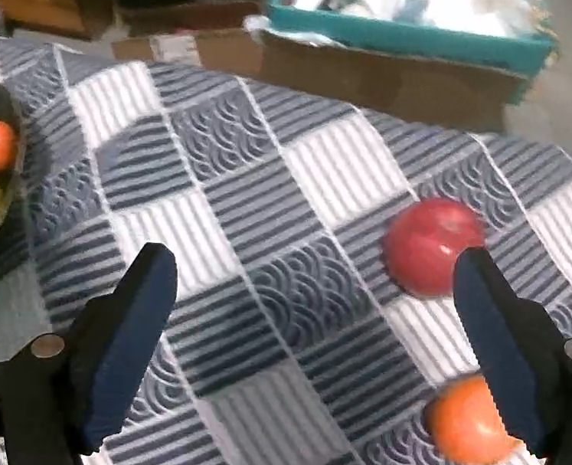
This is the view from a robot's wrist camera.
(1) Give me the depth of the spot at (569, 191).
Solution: Approximately 349 millimeters
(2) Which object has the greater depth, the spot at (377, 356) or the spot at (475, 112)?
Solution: The spot at (475, 112)
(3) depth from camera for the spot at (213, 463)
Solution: Approximately 283 millimeters
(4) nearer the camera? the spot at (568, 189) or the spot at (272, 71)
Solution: The spot at (568, 189)
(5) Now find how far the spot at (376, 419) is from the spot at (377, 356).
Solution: Approximately 46 millimeters
